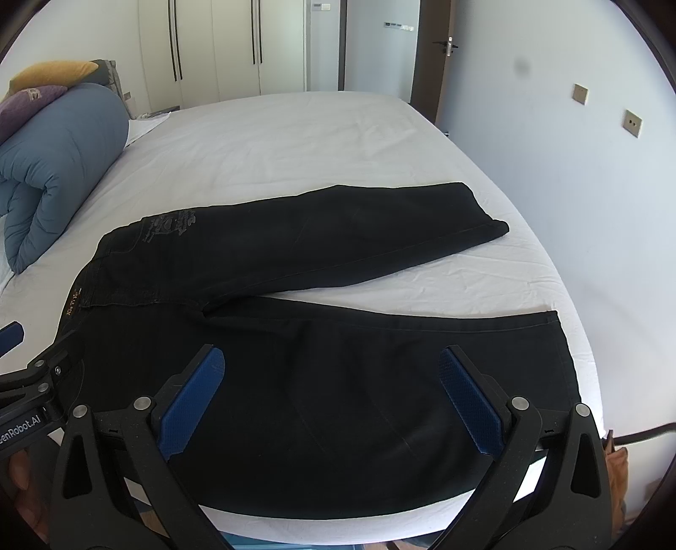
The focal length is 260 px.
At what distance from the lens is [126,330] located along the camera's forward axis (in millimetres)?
323

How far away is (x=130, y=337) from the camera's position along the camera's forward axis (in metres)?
0.316

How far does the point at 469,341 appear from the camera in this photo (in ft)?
1.144

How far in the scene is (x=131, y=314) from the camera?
1.124 ft

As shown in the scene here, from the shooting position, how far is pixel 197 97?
6.562 feet

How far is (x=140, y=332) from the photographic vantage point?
1.065 ft

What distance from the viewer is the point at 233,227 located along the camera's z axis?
46.6 cm

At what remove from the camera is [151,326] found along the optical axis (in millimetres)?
334

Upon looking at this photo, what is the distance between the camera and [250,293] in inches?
14.99
